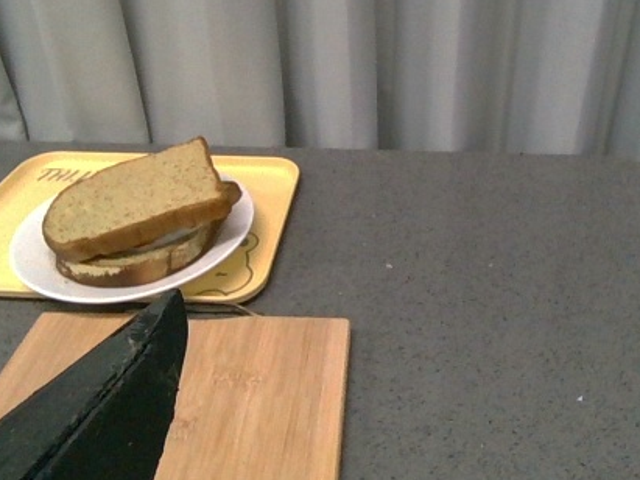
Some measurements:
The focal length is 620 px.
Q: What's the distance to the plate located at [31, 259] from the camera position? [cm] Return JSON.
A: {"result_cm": 51.6}
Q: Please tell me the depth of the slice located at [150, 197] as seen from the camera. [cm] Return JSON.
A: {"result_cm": 50.6}
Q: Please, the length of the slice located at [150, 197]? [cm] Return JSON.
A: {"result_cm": 14.3}
